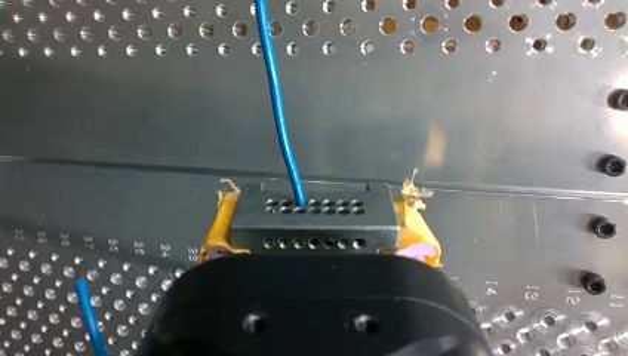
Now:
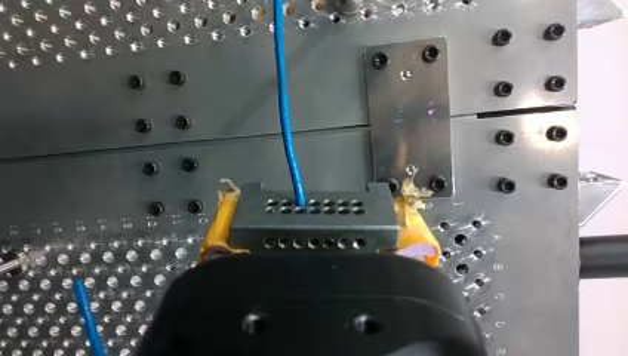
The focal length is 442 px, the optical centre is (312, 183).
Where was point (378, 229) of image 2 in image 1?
moved
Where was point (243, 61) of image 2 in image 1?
out of view
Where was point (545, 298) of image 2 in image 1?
out of view
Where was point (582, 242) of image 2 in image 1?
out of view
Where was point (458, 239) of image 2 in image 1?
out of view
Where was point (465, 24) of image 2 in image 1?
out of view
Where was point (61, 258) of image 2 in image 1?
hidden
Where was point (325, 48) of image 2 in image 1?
out of view
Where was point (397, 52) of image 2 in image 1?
out of view
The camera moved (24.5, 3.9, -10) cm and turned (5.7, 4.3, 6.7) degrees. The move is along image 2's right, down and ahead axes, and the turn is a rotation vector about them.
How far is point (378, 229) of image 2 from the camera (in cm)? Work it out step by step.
Match in image 1: it moved, so can't triangulate
Depth by eye ≈ 10.8 cm
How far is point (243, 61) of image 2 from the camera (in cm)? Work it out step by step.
Match in image 1: out of view, so can't triangulate
Depth by eye ≈ 30.1 cm
